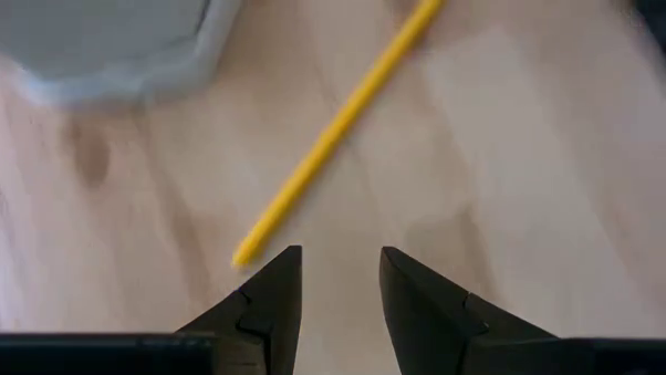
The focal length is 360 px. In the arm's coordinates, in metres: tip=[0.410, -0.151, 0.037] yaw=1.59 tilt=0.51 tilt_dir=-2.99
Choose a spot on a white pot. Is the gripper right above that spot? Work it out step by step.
White pot: at (113, 44)
Going straight down, the gripper lands at: (346, 263)
Offset right in the image ≈ -0.082 m
Offset up in the image ≈ 0.078 m
Image right, in the arm's axes = (cos(yaw), sin(yaw)) = (cos(1.59), sin(1.59)) = (-0.019, 1.000)
Image up, in the arm's axes = (-sin(yaw), cos(yaw)) = (-1.000, -0.019)
Move = offset right * image right + offset up * image up = -0.082 * (-0.019, 1.000) + 0.078 * (-1.000, -0.019) = (-0.076, -0.083) m
Target = tip + move = (0.410, -0.151) + (-0.076, -0.083) = (0.334, -0.234) m
Distance to move = sqrt((-0.076)^2 + (-0.083)^2) = 0.113 m
Lined up (within 0.02 m)? 0.113 >= 0.02, so no
